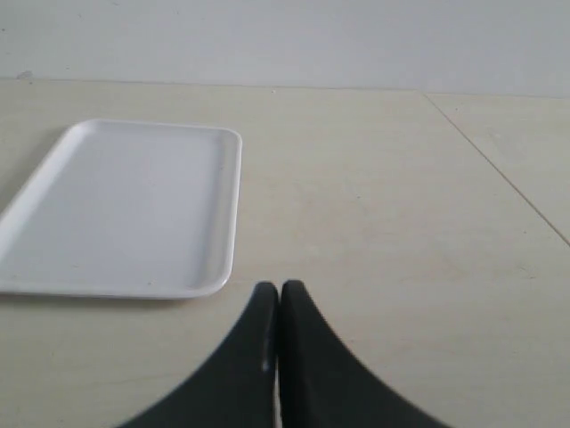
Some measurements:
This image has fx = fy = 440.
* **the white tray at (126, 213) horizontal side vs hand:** left
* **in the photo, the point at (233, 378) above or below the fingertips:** below
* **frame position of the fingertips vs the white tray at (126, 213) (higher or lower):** lower
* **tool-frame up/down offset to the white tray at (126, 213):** 86mm down
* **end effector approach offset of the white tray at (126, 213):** 276mm
